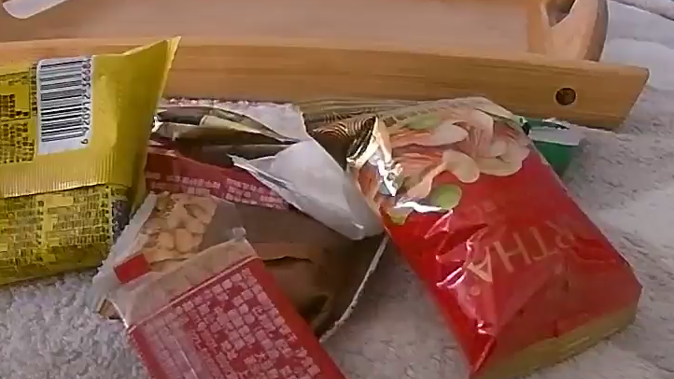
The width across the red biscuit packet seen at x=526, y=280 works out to four centimetres.
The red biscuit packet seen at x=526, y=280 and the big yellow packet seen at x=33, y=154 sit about fourteen centimetres from each other.
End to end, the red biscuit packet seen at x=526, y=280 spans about seven centimetres.
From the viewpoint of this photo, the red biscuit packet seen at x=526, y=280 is fifteen centimetres away.
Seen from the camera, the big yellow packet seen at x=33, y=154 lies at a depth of eighteen centimetres.
